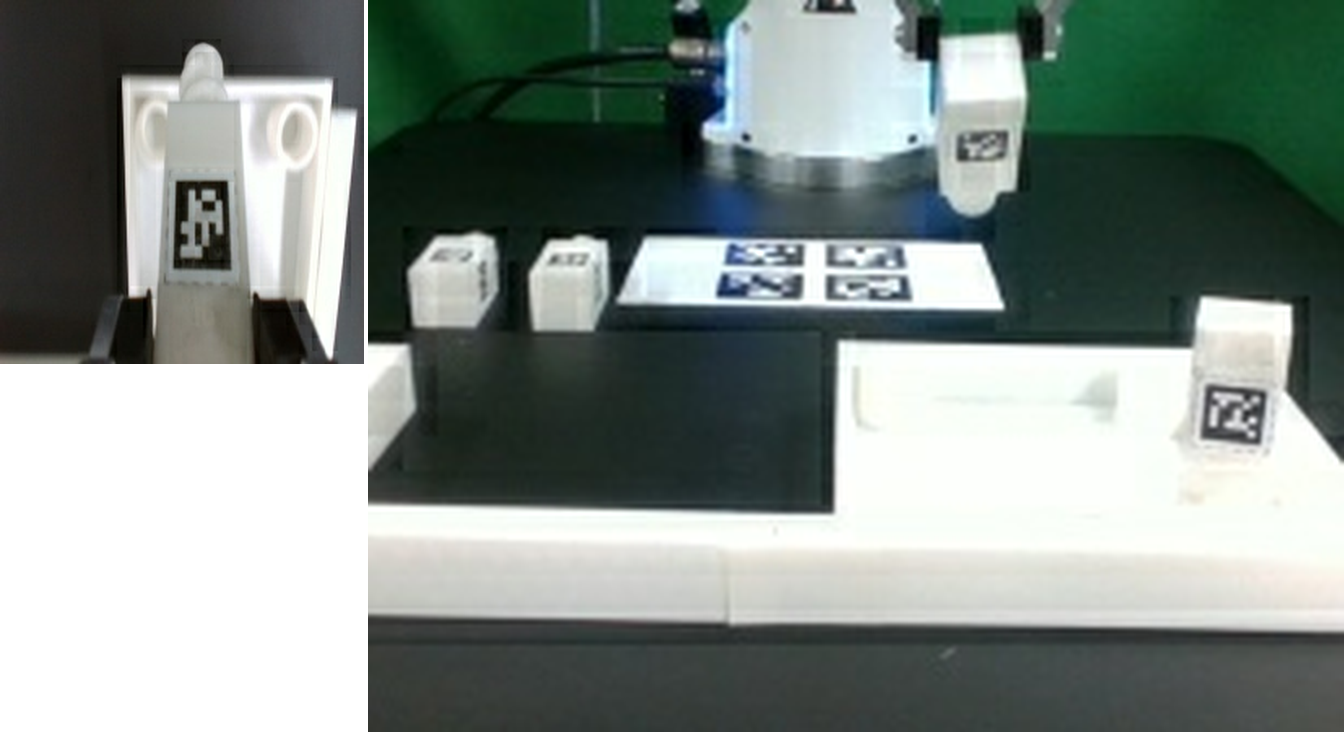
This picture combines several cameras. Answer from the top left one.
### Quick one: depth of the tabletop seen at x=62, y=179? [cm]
24.2 cm

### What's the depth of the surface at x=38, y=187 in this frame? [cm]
24.3 cm

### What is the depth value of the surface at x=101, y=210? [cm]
24.8 cm

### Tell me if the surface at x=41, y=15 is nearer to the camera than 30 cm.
yes

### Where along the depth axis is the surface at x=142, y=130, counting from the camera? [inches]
9.2 in

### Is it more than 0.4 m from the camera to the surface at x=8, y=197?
no

